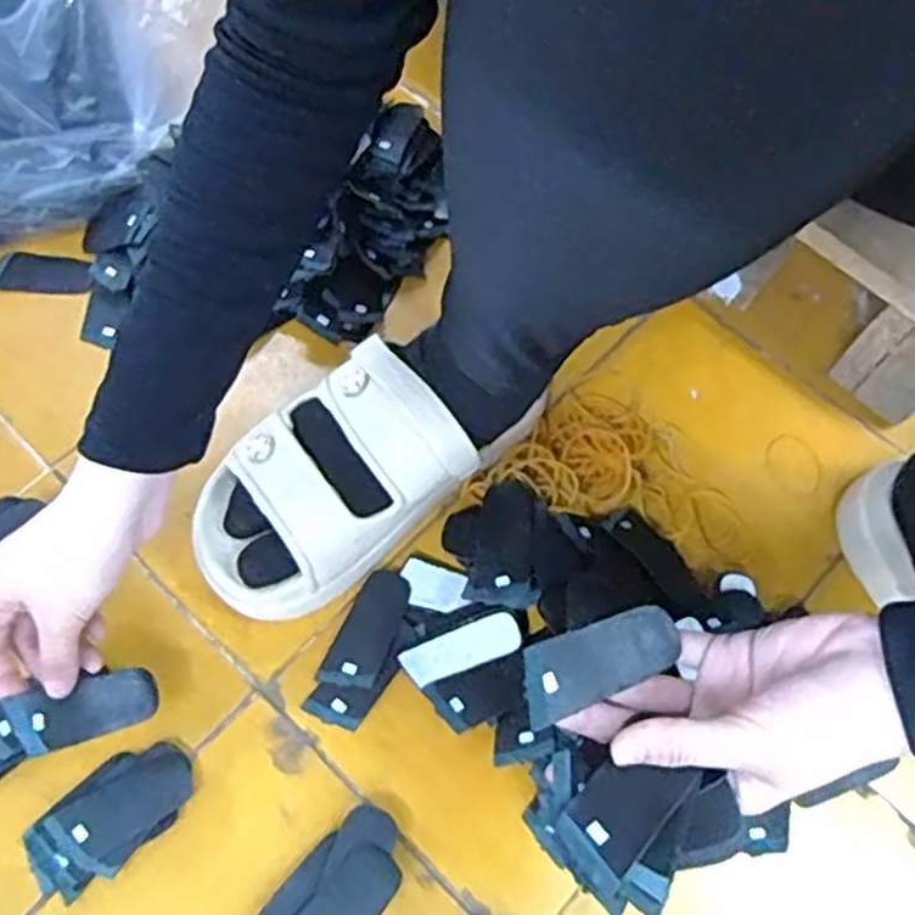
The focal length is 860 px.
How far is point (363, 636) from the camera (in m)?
0.513
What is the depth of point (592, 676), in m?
0.373
